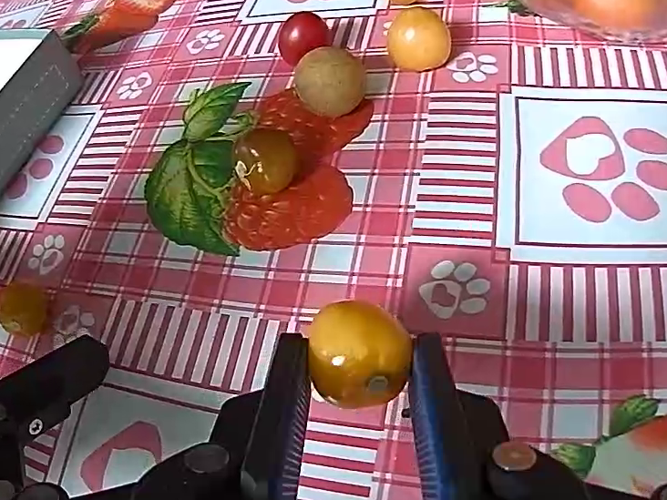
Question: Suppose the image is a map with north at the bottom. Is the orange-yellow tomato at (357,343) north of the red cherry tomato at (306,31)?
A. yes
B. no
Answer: A

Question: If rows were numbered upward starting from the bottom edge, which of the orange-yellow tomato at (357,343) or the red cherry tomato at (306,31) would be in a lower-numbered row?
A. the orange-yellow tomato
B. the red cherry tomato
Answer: A

